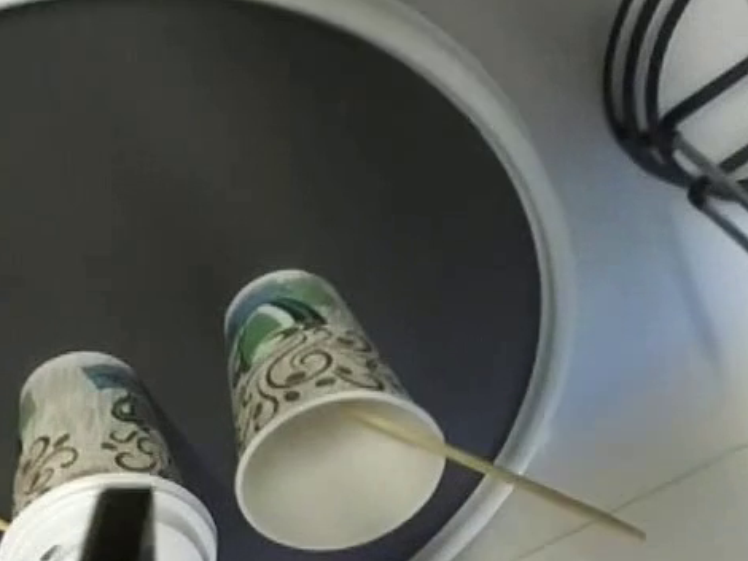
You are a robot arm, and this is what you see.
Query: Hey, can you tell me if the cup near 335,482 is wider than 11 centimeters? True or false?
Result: false
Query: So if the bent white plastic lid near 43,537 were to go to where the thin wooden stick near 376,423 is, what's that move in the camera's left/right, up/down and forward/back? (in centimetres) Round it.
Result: 13 to the right, 5 up, 2 forward
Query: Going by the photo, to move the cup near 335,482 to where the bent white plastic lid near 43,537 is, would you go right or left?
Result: left
